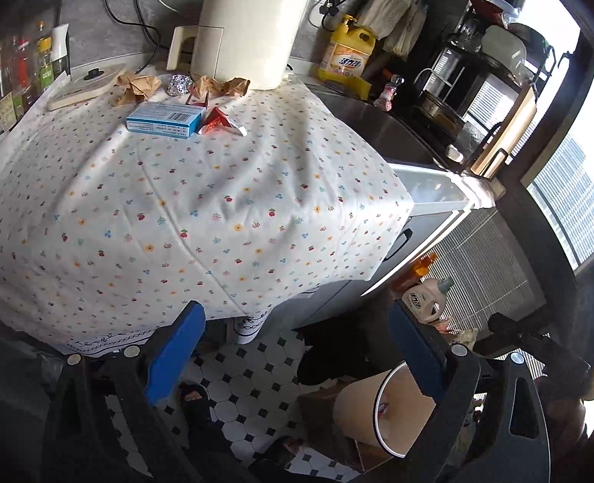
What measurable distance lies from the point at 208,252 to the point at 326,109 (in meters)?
0.39

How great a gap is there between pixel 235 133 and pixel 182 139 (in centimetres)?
7.4

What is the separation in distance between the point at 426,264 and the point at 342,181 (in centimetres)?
68.6

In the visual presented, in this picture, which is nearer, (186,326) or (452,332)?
(186,326)

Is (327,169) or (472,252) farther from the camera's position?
(472,252)

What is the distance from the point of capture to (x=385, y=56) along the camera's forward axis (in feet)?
1.90

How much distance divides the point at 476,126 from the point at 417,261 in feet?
1.84

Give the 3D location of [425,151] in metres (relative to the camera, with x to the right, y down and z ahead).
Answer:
(0.349, -0.242, 0.537)

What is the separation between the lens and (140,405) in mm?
42

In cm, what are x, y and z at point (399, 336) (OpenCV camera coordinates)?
(4.7, 4.3, 9.4)

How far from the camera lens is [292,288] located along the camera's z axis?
34.3 cm

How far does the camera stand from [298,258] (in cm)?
28.9

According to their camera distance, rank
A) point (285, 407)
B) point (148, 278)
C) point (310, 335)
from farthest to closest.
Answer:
point (310, 335) → point (285, 407) → point (148, 278)

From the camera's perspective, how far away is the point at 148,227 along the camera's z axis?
0.18m

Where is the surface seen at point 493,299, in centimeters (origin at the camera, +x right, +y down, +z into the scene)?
(70.7, 21.3, 61.3)

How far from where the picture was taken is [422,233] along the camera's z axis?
1.725 feet

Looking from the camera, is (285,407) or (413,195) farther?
(285,407)

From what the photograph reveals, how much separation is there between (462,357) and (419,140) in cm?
66.1

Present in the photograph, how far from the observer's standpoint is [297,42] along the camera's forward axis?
0.52m

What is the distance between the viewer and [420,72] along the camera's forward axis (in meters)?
0.54

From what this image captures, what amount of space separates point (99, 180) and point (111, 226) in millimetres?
78

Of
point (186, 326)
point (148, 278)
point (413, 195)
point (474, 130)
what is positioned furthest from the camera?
point (474, 130)

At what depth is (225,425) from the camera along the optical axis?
74.1 centimetres
